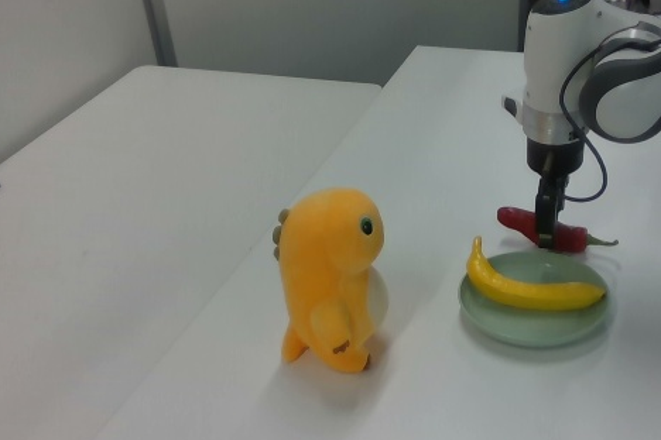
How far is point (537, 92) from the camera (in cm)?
107.0
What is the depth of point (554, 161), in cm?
112.9
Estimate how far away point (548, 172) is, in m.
1.142
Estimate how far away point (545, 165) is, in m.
1.137
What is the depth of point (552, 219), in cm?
115.1
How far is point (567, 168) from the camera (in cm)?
113.7
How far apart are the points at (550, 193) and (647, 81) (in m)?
0.245
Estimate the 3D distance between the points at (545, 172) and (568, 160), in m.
0.034
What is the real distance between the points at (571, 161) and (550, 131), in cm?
6.2
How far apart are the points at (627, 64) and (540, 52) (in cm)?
12.1
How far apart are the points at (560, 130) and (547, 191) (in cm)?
9.5
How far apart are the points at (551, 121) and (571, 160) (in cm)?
7.3
